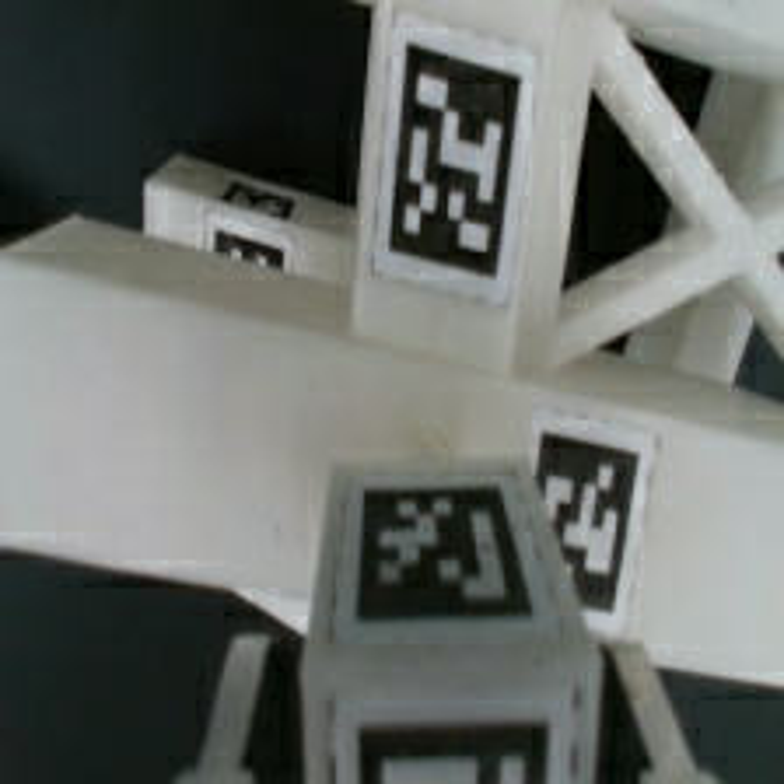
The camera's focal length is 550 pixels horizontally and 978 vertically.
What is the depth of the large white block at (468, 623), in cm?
6.1
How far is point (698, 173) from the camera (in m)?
0.108
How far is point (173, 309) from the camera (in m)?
0.094
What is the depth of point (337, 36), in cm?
18.3
